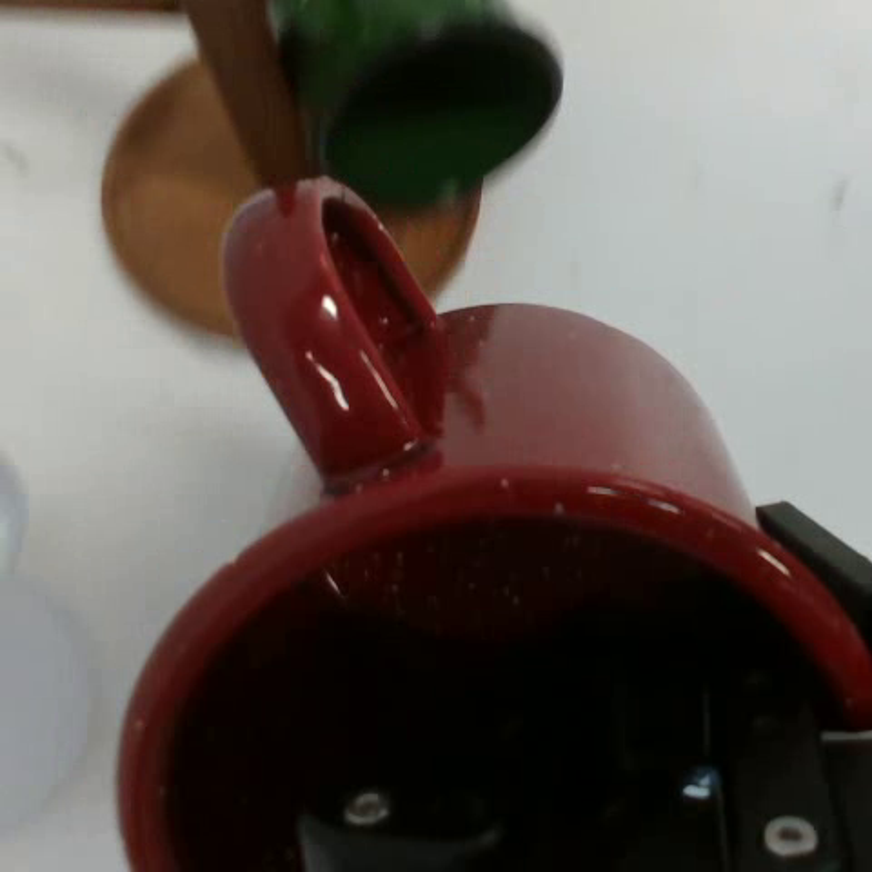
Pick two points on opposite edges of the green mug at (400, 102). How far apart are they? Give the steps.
Real size ~ 8.6 cm
Edge pixels: (298, 102), (556, 102)
Size in pixels = 556 - 298 = 258 px
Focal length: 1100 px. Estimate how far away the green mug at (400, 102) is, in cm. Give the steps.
Distance from the camera = focal length * real size / size in pixels = 1100 * 8.6 / 258 = 36.7 cm
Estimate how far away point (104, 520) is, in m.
0.42
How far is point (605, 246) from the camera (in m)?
0.46
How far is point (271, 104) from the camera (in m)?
0.37
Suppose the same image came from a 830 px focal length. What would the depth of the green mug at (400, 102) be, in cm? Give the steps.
Distance from the camera = focal length * real size / size in pixels = 830 * 8.6 / 258 = 27.7 cm
